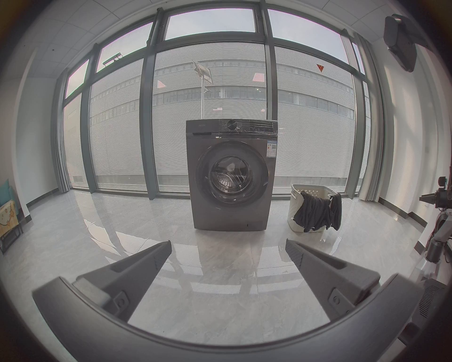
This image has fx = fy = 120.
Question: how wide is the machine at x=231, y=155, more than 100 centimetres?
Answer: no

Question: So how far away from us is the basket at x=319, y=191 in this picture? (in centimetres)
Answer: 96.8

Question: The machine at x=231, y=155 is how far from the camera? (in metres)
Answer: 0.759

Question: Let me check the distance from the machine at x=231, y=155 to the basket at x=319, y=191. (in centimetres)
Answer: 90.0

